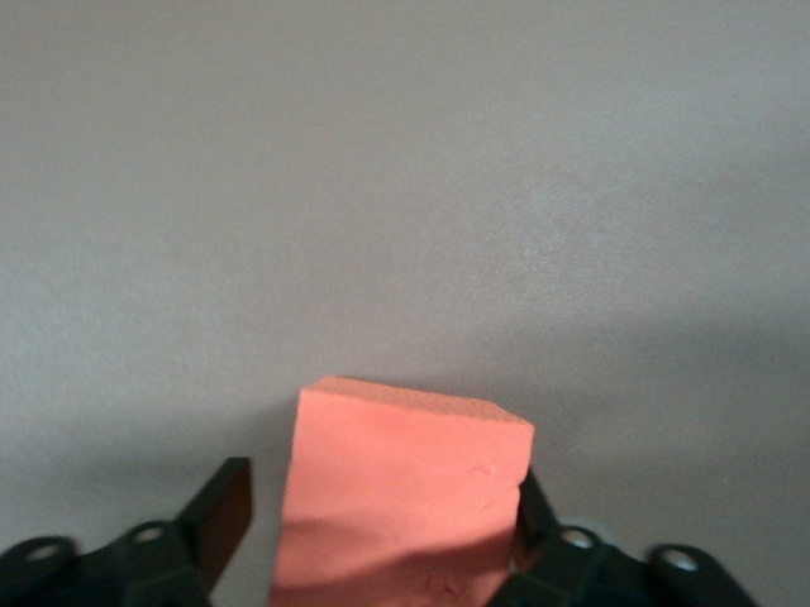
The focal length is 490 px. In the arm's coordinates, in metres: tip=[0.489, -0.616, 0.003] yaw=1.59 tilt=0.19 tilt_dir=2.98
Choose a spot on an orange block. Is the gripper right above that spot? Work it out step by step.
Orange block: at (400, 498)
Going straight down, the gripper lands at: (378, 494)
Error right in the picture ≈ 0.007 m
Error up in the picture ≈ 0.014 m
Picture right, in the arm's axes = (cos(yaw), sin(yaw)) = (cos(1.59), sin(1.59)) = (-0.019, 1.000)
Picture up, in the arm's axes = (-sin(yaw), cos(yaw)) = (-1.000, -0.019)
Move = error right × picture right + error up × picture up = 0.007 × (-0.019, 1.000) + 0.014 × (-1.000, -0.019) = (-0.014, 0.007) m
New position = tip + move = (0.489, -0.616) + (-0.014, 0.007) = (0.475, -0.609) m
Distance to move = √((-0.014)² + 0.007²) = 0.016 m
Lined up (within 0.02 m)? 0.016 < 0.02, so yes
